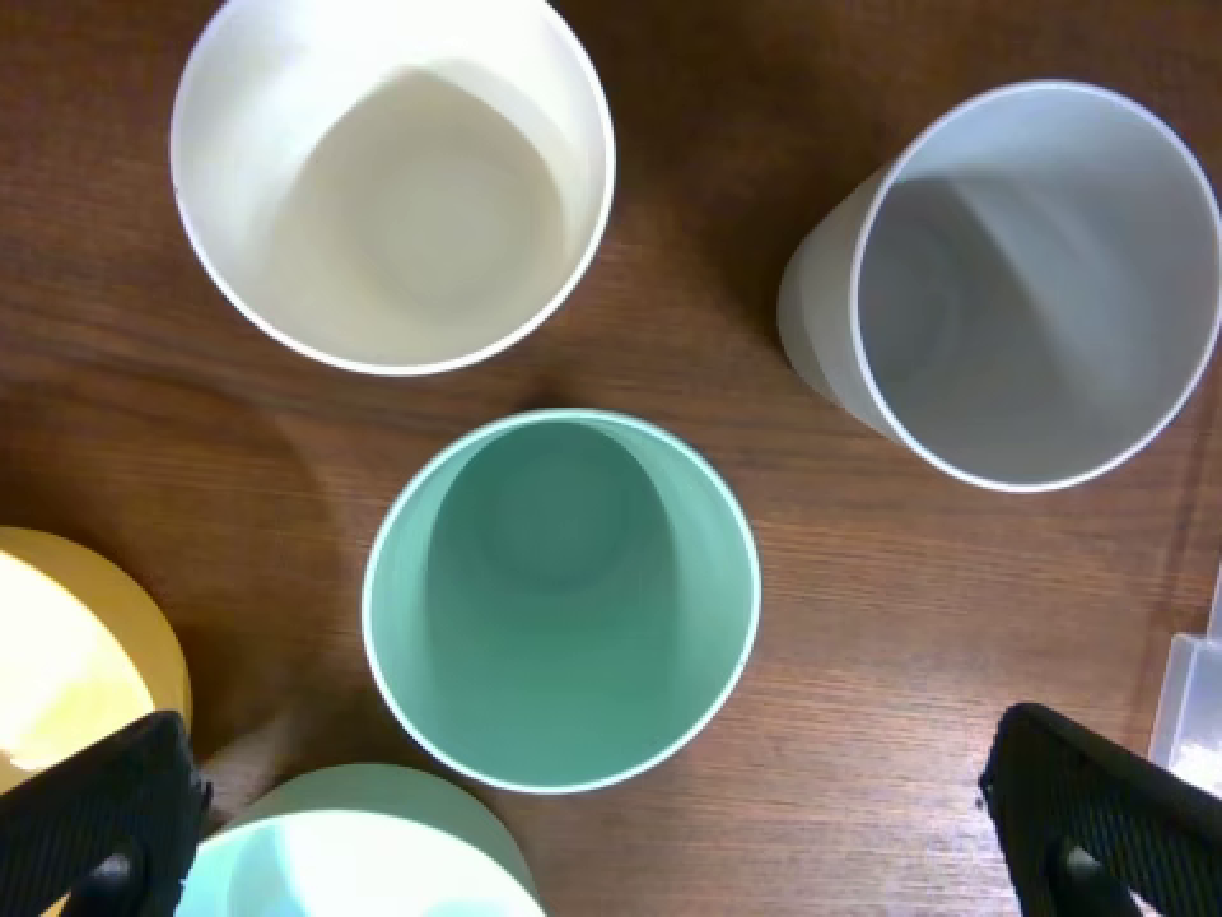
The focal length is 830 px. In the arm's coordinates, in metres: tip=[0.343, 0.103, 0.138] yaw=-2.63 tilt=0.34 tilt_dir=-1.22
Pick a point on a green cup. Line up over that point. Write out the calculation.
Green cup: at (563, 576)
Spot straight below the gripper: (570, 518)
Error right in the picture ≈ -0.002 m
Error up in the picture ≈ -0.018 m
Picture right, in the arm's axes = (cos(yaw), sin(yaw)) = (cos(-2.63), sin(-2.63)) = (-0.872, -0.490)
Picture up, in the arm's axes = (-sin(yaw), cos(yaw)) = (0.490, -0.872)
Move = error right × picture right + error up × picture up = -0.002 × (-0.872, -0.490) + (-0.018) × (0.490, -0.872) = (-0.007, 0.017) m
Goal = tip + move = (0.343, 0.103) + (-0.007, 0.017) = (0.336, 0.120) m
Distance to move = √((-0.007)² + 0.017²) = 0.018 m
Lined up to begin with (within 0.02 m)? 0.018 < 0.02, so yes
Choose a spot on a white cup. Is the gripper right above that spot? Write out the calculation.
White cup: at (1004, 284)
Spot straight below the gripper: (570, 518)
Error right in the picture ≈ 0.116 m
Error up in the picture ≈ 0.067 m
Picture right, in the arm's axes = (cos(yaw), sin(yaw)) = (cos(-2.63), sin(-2.63)) = (-0.872, -0.490)
Picture up, in the arm's axes = (-sin(yaw), cos(yaw)) = (0.490, -0.872)
Move = error right × picture right + error up × picture up = 0.116 × (-0.872, -0.490) + 0.067 × (0.490, -0.872) = (-0.068, -0.115) m
Goal = tip + move = (0.343, 0.103) + (-0.068, -0.115) = (0.275, -0.012) m
Distance to move = √((-0.068)² + (-0.115)²) = 0.134 m
Lined up (within 0.02 m)? 0.134 ≥ 0.02, so no
